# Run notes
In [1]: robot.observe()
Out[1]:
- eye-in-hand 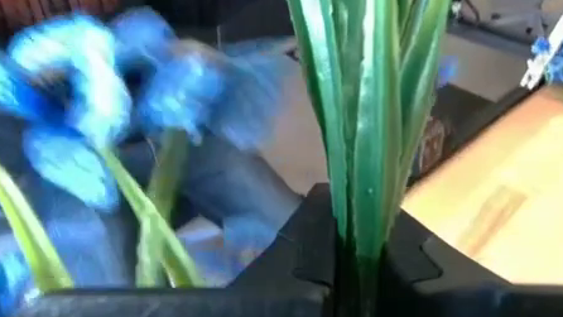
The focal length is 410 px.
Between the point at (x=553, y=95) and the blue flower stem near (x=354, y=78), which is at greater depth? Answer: The point at (x=553, y=95).
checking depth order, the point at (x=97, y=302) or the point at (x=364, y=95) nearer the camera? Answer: The point at (x=97, y=302).
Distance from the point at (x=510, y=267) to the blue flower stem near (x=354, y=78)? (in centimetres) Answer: Approx. 37.8 cm.
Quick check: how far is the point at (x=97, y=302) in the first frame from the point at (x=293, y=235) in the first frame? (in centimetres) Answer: Approx. 4.5 cm.
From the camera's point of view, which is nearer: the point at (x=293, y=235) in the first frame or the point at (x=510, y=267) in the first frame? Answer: The point at (x=293, y=235) in the first frame.
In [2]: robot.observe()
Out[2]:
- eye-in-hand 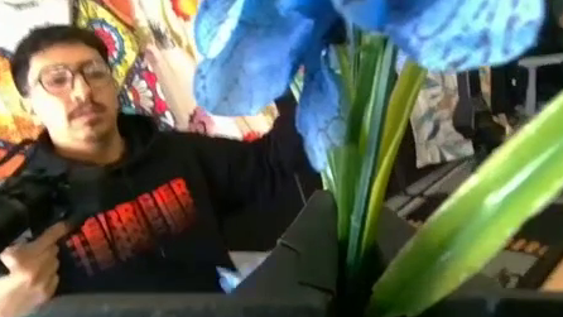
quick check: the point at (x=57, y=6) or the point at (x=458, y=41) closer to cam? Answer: The point at (x=458, y=41).
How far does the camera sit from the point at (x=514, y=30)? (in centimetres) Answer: Approx. 6.7 cm.
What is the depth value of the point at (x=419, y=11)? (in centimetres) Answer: Approx. 6.9 cm.
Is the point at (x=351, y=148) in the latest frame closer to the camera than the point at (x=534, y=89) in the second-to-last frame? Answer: Yes.
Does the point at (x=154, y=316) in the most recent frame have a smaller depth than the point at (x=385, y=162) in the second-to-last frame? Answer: Yes.
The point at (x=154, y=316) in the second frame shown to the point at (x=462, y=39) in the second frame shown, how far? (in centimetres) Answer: Approx. 6.3 cm.
